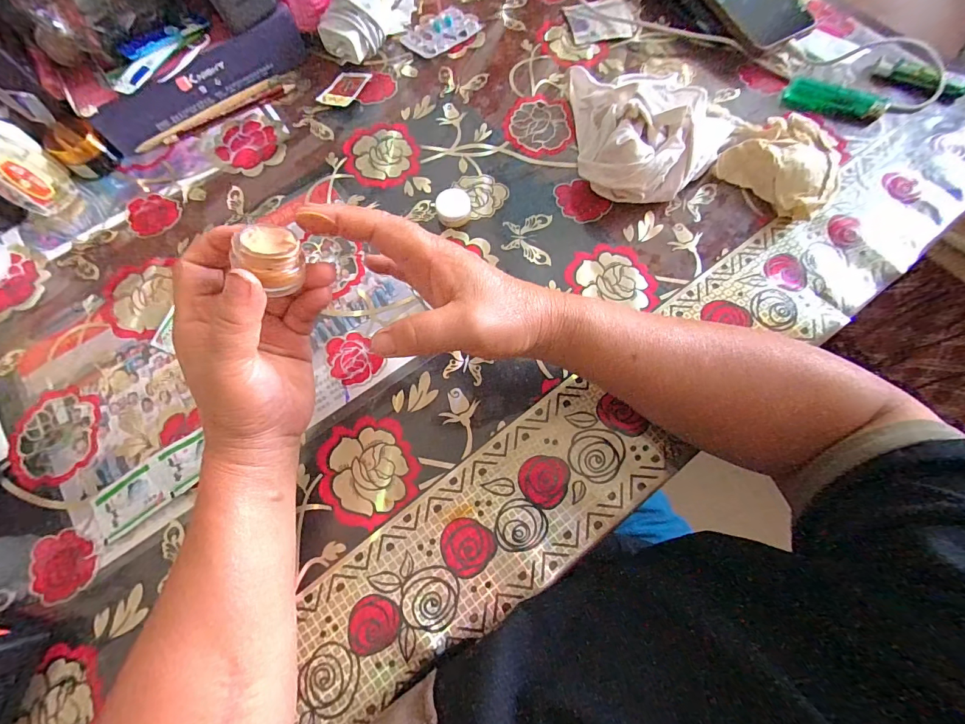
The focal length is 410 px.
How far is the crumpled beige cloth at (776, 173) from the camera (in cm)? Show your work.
Edges: (737, 128), (836, 189)
Physical size ≈ 10.4 cm
Size in the image = sqrt((836 - 737)^2 + (189 - 128)^2) = 116 px
Distance = focal length * physical size / size in the image = 410 * 10.4 / 116 = 36.8 cm
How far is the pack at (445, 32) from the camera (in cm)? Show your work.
Edges: (407, 49), (475, 15)
Physical size ≈ 8.3 cm
Size in the image = sqrt((475 - 407)^2 + (49 - 15)^2) = 76 px
Distance = focal length * physical size / size in the image = 410 * 8.3 / 76 = 44.8 cm
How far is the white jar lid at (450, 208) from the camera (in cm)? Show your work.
Edges: (453, 187), (453, 228)
Physical size ≈ 3.7 cm
Size in the image = 228 - 187 = 41 px
Distance = focal length * physical size / size in the image = 410 * 3.7 / 41 = 37.0 cm
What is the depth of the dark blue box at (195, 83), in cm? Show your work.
Edges: (105, 140), (298, 31)
Physical size ≈ 22.2 cm
Size in the image = sqrt((298 - 105)^2 + (140 - 31)^2) = 222 px
Distance = focal length * physical size / size in the image = 410 * 22.2 / 222 = 41.0 cm
